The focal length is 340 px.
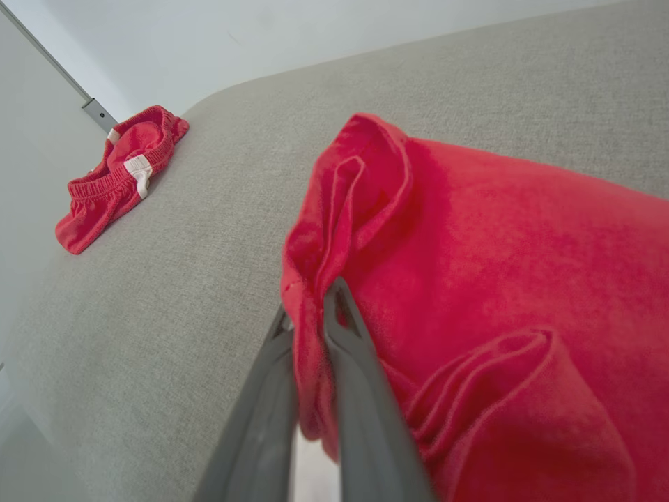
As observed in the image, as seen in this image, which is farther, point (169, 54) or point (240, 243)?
point (169, 54)

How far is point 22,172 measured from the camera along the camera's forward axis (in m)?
0.86

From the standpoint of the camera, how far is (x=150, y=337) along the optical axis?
0.23m

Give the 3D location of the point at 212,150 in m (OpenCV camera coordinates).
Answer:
(-0.126, -0.104, 0.362)

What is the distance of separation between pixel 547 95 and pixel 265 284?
0.19 meters

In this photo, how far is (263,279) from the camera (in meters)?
0.21

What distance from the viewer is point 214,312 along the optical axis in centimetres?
21.2

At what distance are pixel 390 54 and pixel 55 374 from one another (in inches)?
16.20

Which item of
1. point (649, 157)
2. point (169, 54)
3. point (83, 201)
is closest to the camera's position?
point (649, 157)

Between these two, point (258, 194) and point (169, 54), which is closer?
point (258, 194)

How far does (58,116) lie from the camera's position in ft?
3.01

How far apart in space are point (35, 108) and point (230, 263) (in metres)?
1.02

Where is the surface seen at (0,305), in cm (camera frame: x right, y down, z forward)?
(-86.3, 13.9, 83.9)

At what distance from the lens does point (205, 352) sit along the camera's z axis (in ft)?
0.65

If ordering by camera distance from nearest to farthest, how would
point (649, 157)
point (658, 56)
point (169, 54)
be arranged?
point (649, 157) < point (658, 56) < point (169, 54)

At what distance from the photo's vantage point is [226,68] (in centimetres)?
73.5

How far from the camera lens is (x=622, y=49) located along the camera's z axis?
0.20m

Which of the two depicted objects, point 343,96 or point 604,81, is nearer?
point 604,81

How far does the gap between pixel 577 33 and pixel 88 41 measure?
1.11 m

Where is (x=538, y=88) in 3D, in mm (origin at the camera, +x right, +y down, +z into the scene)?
(118, -93, 203)

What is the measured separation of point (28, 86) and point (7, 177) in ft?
0.78

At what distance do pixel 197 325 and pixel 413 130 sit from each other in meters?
0.19

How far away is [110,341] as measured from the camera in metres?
0.26
